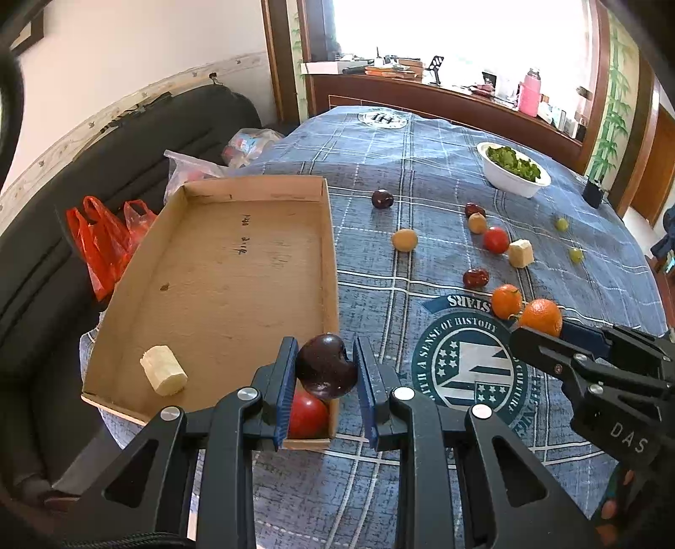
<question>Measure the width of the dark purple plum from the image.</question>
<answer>2.4 cm.</answer>
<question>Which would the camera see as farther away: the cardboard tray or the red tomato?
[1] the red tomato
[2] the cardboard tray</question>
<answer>[2]</answer>
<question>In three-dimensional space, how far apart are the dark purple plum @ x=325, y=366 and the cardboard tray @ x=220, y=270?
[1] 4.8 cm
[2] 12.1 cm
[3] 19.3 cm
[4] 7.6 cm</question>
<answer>[3]</answer>
